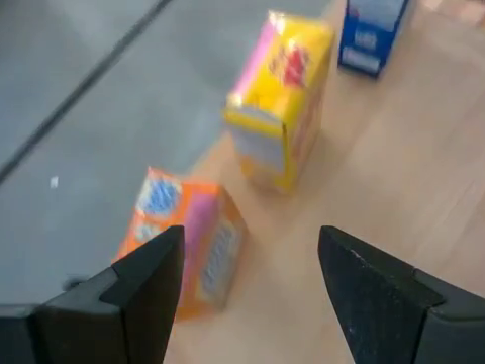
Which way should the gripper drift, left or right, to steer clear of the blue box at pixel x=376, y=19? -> Left.
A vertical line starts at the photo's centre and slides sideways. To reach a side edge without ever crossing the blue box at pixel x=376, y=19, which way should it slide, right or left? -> Left.
